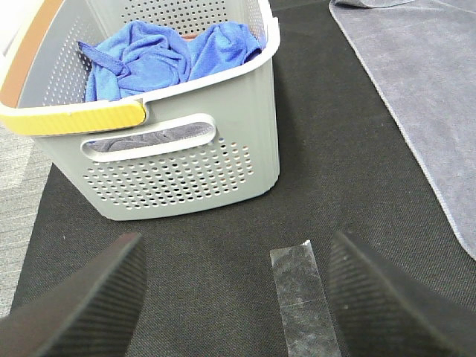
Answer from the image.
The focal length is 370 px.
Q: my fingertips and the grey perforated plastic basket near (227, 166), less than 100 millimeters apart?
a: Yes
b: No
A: b
